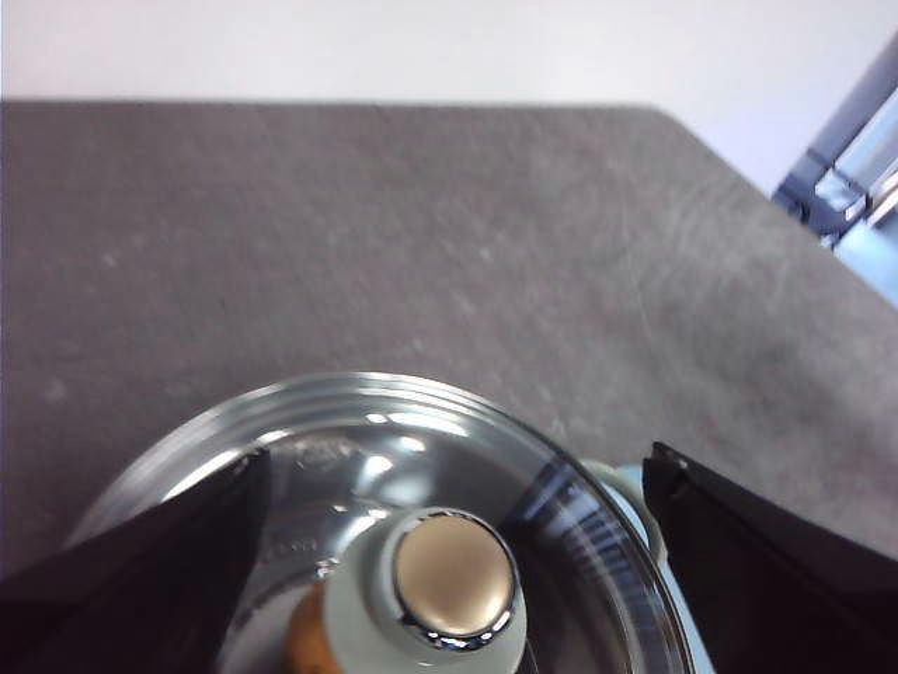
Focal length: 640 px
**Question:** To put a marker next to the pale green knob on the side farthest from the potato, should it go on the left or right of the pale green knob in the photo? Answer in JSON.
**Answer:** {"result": "right"}

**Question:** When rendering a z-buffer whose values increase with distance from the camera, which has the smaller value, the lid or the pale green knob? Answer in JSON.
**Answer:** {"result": "the pale green knob"}

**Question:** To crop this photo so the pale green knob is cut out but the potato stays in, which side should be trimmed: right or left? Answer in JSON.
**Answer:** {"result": "right"}

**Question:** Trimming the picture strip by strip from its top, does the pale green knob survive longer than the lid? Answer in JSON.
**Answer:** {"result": "yes"}

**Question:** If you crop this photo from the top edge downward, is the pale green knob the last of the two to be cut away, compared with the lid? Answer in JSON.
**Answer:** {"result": "yes"}

